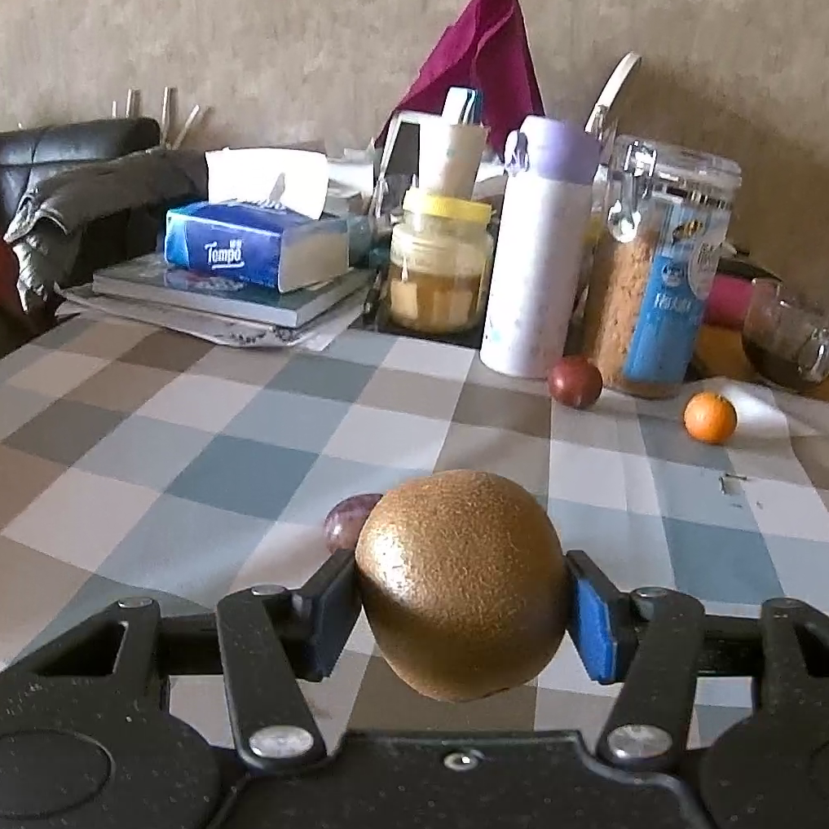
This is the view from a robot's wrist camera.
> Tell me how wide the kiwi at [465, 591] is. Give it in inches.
The breadth of the kiwi at [465, 591] is about 1.8 in.
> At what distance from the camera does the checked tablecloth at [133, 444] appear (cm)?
The range from the camera to the checked tablecloth at [133, 444] is 30.9 cm.
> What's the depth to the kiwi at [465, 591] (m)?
The depth of the kiwi at [465, 591] is 0.121 m.
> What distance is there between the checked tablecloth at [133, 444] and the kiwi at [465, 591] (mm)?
A string stretched from the checked tablecloth at [133, 444] to the kiwi at [465, 591] would measure 266 mm.
